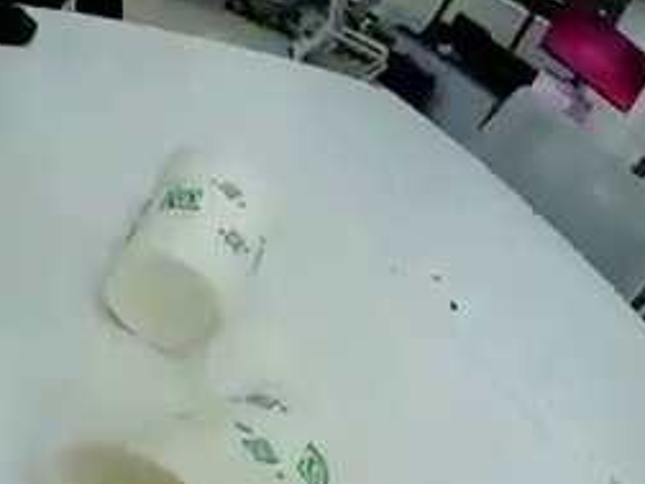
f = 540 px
Test: the white paper cup at 198,242 width greater than 3 cm? -> yep
I'd like the distance from the camera to the white paper cup at 198,242. -> ~21.9 cm
The white paper cup at 198,242 — how long is it? -> ~9.5 cm
